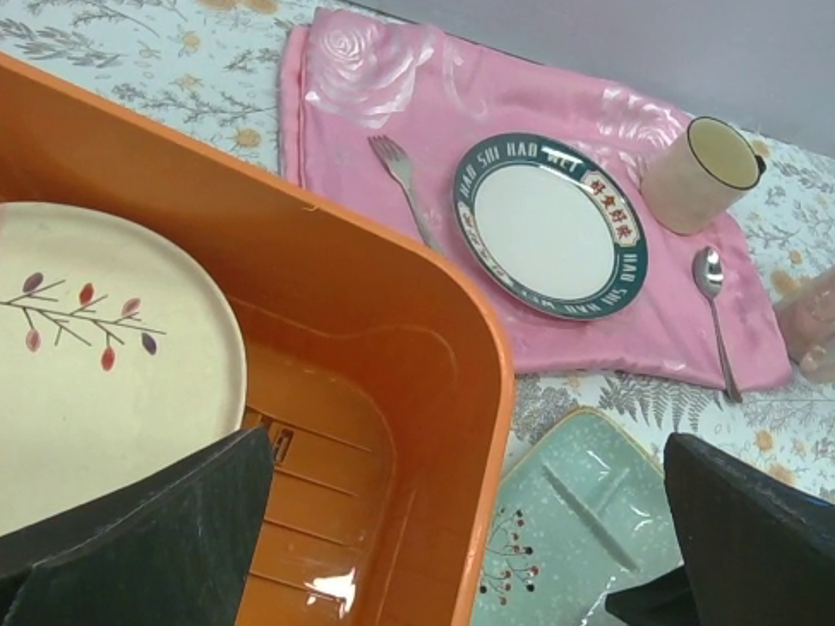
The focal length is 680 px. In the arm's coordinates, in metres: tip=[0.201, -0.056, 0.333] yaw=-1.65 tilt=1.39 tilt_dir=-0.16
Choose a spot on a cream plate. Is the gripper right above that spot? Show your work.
Cream plate: pixel (91, 352)
Spot straight below the gripper: (257, 618)
Error right in the picture ≈ -0.110 m
Error up in the picture ≈ 0.111 m
Picture right, in the arm's axes = (cos(yaw), sin(yaw)) = (cos(-1.65), sin(-1.65)) = (-0.079, -0.997)
Picture up, in the arm's axes = (-sin(yaw), cos(yaw)) = (0.997, -0.079)
Move = error right * picture right + error up * picture up = -0.110 * (-0.079, -0.997) + 0.111 * (0.997, -0.079) = (0.119, 0.101) m
Goal = tip + move = (0.201, -0.056) + (0.119, 0.101) = (0.320, 0.045) m
Length of the move = sqrt(0.119^2 + 0.101^2) = 0.156 m
Lined up (within 0.02 m)? 0.156 >= 0.02, so no
